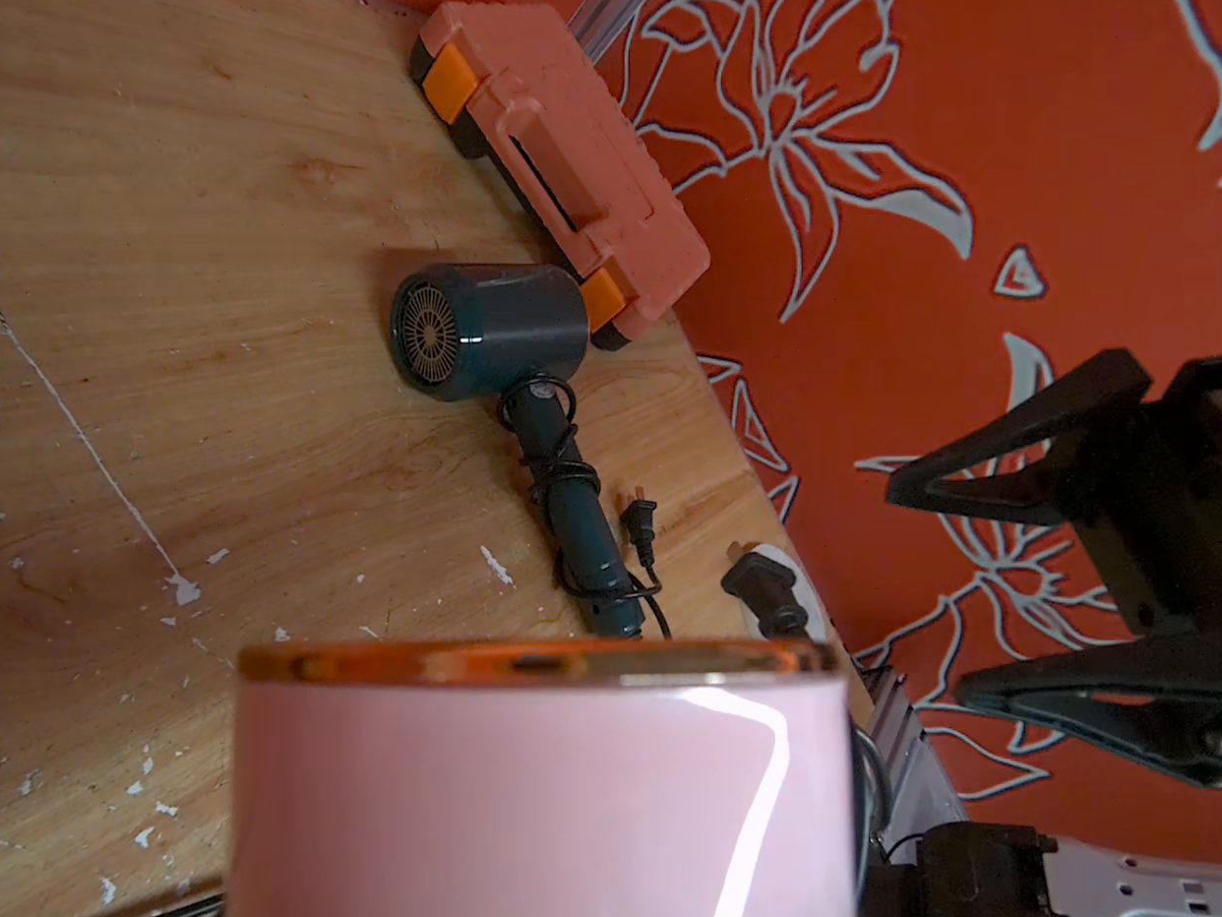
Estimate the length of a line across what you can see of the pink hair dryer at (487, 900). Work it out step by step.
True span ≈ 6.6 cm
Edges: (228, 903), (854, 898)
Span in the image = sqrt((854 - 228)^2 + (903 - 898)^2) = 626 px
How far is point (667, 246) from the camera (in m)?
0.590
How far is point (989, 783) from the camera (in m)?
0.710
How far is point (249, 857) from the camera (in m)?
0.067
